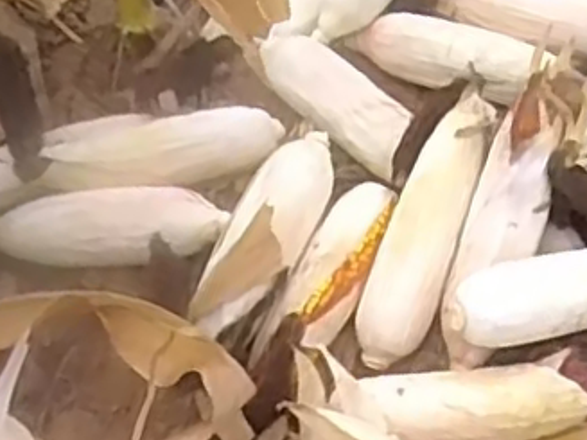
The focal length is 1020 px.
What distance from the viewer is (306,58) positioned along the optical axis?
0.89 meters

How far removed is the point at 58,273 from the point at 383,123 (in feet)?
0.99

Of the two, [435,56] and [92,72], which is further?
[92,72]

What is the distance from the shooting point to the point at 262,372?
2.399 ft

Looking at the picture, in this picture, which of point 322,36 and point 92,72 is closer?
point 322,36

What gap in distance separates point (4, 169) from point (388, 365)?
14.72 inches

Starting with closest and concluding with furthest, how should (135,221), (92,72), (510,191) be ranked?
(510,191), (135,221), (92,72)

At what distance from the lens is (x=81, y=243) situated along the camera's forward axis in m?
0.84

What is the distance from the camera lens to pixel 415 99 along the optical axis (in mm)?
901

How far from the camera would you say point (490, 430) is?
2.364 ft

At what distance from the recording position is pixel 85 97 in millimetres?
1025

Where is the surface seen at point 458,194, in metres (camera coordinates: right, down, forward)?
(0.127, -0.019, 0.780)

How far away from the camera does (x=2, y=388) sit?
2.153ft

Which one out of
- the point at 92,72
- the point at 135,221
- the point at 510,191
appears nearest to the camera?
the point at 510,191

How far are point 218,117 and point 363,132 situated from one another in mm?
122

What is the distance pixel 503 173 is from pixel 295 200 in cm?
16.5

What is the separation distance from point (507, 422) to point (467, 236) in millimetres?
145

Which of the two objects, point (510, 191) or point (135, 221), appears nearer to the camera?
point (510, 191)

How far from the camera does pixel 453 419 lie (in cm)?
71.9

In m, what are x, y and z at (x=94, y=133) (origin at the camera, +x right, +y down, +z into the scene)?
(-0.166, -0.073, 0.885)

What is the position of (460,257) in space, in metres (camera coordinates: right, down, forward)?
(0.128, 0.029, 0.778)

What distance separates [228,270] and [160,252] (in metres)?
0.08

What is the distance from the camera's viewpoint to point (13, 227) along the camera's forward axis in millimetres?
857
